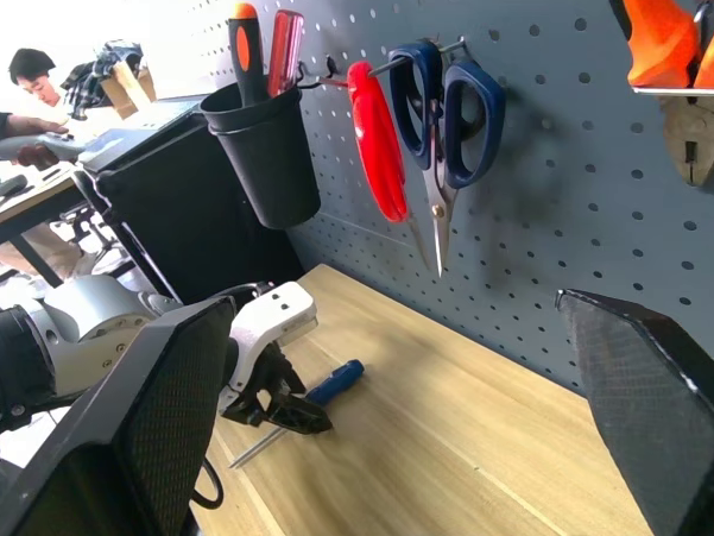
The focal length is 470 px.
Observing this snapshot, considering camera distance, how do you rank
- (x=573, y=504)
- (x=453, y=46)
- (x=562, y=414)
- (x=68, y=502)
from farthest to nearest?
(x=562, y=414)
(x=573, y=504)
(x=453, y=46)
(x=68, y=502)

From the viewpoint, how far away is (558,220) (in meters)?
0.29

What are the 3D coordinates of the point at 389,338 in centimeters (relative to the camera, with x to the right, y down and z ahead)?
(3.4, 7.5, 50.4)

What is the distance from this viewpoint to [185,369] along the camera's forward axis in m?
0.08

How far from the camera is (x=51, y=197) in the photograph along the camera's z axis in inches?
47.07

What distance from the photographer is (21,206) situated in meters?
1.14

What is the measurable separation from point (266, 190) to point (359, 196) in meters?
0.12

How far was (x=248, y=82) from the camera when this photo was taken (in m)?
0.36

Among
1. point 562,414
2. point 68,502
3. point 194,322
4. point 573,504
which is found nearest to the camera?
point 68,502

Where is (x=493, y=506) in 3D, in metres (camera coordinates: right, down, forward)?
(0.095, 0.166, 0.324)

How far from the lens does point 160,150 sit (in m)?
0.70

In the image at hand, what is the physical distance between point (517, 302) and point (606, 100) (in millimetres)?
184

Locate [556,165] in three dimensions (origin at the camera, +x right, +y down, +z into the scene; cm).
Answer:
(11.3, -5.8, 26.5)

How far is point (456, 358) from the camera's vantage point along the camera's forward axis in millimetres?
447

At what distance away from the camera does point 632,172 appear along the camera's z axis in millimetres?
233

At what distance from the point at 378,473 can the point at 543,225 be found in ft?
0.76

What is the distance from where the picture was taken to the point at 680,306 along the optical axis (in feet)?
0.84

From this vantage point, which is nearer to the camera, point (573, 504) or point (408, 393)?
point (573, 504)

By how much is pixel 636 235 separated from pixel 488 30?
13.6 cm

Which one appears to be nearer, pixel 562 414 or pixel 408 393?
pixel 562 414

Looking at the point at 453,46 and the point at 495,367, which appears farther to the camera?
the point at 495,367

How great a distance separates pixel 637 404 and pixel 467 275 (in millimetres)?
332

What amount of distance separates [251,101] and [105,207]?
1.728ft
